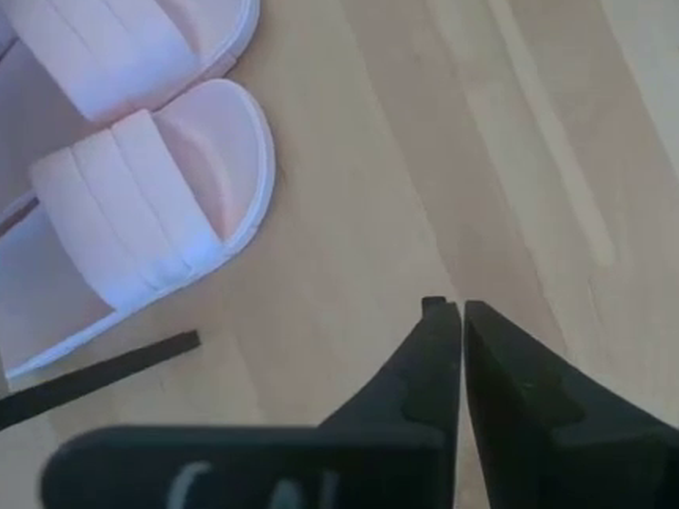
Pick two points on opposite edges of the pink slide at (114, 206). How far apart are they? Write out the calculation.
Physical span: about 9.8 cm
Edge pixels: (78, 142), (165, 295)
Apparent span = sqrt((165 - 78)^2 + (295 - 142)^2) = 176 px
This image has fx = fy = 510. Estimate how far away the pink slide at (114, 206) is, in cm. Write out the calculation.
Distance from the camera = focal length * physical span / apparent span = 510 * 9.8 / 176 = 28.4 cm
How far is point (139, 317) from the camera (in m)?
0.331
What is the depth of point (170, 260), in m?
0.287
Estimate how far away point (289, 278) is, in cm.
32.0
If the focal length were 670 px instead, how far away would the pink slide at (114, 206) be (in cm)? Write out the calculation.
Distance from the camera = focal length * physical span / apparent span = 670 * 9.8 / 176 = 37.3 cm
